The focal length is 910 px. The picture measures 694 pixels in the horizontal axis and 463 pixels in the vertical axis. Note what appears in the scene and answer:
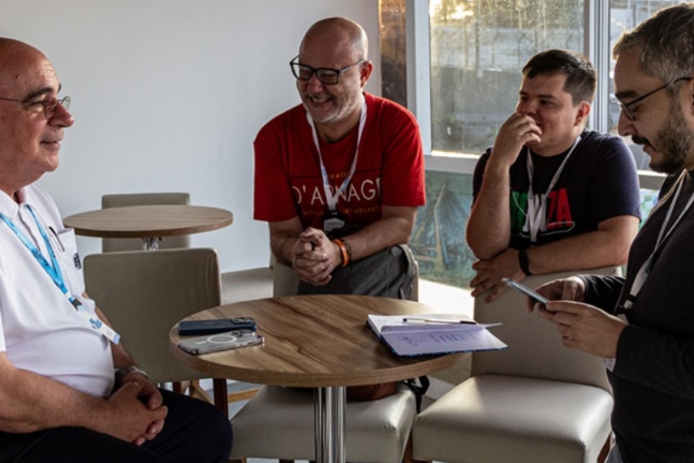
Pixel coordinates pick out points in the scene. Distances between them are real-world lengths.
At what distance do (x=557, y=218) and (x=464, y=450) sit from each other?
2.51 ft

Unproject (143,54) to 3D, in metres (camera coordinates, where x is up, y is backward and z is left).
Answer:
(0.89, -4.61, 1.03)

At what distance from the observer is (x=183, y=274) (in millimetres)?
3174

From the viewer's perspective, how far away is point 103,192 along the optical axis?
4.56 m

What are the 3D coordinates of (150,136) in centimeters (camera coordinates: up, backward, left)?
(49, -466, 101)

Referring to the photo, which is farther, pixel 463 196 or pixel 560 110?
pixel 463 196

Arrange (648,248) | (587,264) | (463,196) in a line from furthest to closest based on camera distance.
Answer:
(463,196) → (587,264) → (648,248)

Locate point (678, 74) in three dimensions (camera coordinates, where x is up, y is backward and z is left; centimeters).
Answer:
(27, -160, -58)

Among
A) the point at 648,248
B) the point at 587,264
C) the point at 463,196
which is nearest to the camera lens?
the point at 648,248

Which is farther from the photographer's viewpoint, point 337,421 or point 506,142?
point 506,142

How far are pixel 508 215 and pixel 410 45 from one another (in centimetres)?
243

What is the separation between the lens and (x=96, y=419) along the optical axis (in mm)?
2059

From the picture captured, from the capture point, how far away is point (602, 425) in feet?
7.82

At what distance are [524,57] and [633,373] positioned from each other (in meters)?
2.77

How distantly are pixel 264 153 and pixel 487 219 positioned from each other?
0.79 metres

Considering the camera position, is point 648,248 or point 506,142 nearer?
point 648,248

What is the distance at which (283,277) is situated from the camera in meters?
3.01

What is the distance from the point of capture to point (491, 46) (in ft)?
14.3

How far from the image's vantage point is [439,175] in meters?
4.78

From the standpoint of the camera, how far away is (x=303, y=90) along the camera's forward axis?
9.58 feet

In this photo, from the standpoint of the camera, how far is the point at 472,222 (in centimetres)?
275

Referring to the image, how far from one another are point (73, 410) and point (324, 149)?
1302 mm

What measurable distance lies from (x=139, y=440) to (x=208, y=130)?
2.92 meters
